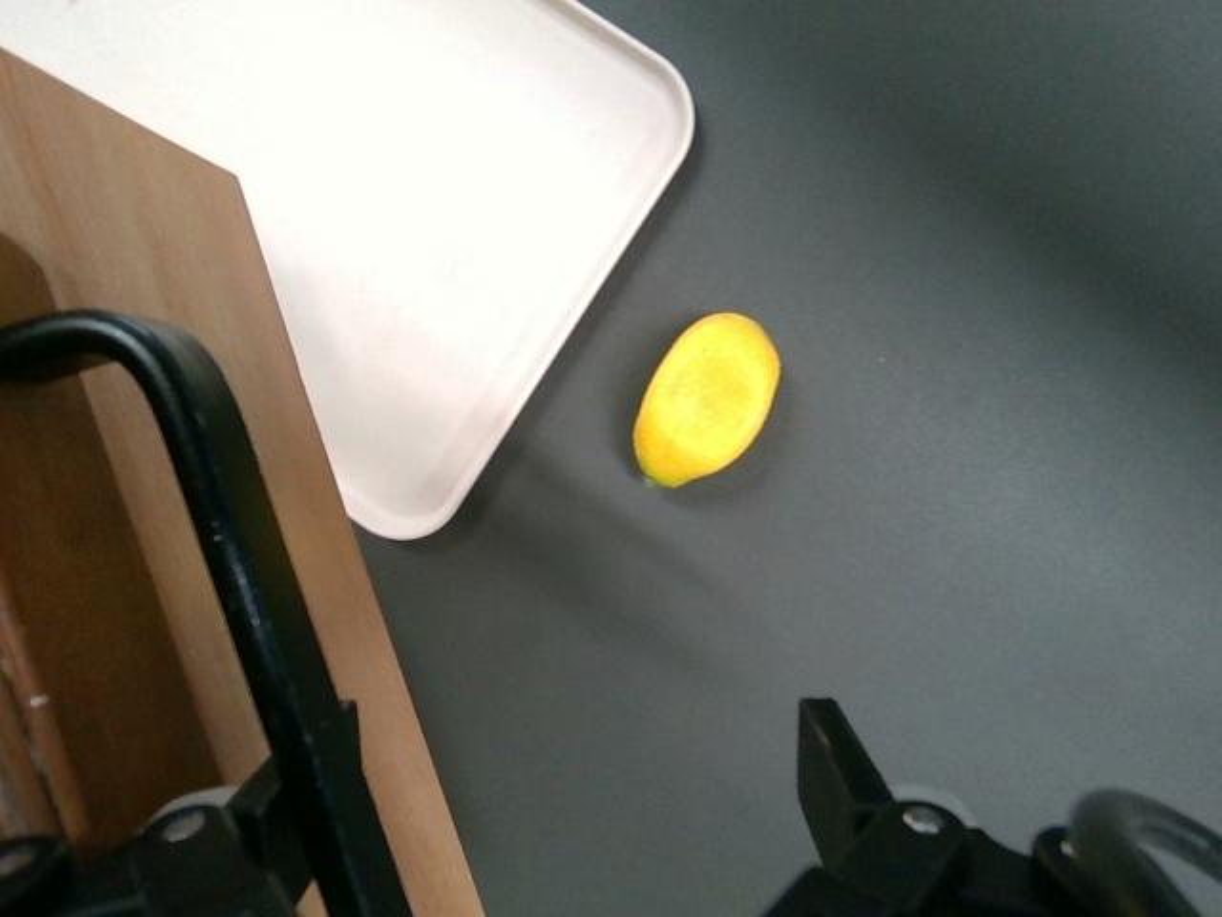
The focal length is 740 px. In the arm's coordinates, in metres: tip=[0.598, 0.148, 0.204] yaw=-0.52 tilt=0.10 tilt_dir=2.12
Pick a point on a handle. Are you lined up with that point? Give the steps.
Handle: at (230, 574)
Going straight down, the gripper lands at: (641, 528)
Gap right in the image ≈ -0.041 m
Gap up in the image ≈ 0.042 m (as if seen from straight overhead; perspective puts the point's pixel below the landing spot)
Image right, in the arm's axes = (cos(yaw), sin(yaw)) = (cos(-0.52), sin(-0.52)) = (0.868, -0.497)
Image up, in the arm's axes = (-sin(yaw), cos(yaw)) = (0.497, 0.868)
Move = gap right × image right + gap up × image up = -0.041 × (0.868, -0.497) + 0.042 × (0.497, 0.868) = (-0.015, 0.057) m
Goal = tip + move = (0.598, 0.148) + (-0.015, 0.057) = (0.583, 0.205) m
Distance to move = √((-0.015)² + 0.057²) = 0.059 m
Lined up (within 0.02 m)? 0.059 ≥ 0.02, so no
